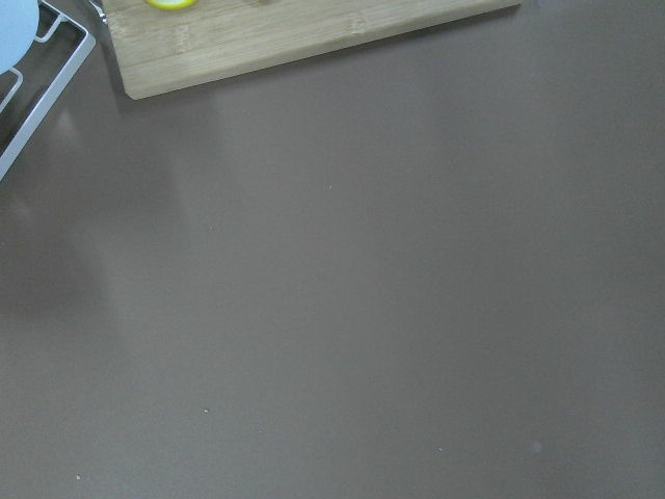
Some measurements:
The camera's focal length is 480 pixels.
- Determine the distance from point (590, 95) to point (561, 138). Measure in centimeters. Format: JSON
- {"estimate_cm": 4.5}
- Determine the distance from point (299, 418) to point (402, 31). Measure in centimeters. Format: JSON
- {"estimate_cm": 31.7}
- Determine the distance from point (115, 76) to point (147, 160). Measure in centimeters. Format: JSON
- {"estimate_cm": 7.1}
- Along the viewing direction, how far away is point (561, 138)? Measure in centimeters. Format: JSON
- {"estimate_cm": 39.8}
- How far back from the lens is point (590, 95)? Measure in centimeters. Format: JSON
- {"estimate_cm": 40.0}
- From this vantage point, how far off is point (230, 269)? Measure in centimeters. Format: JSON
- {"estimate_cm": 38.0}
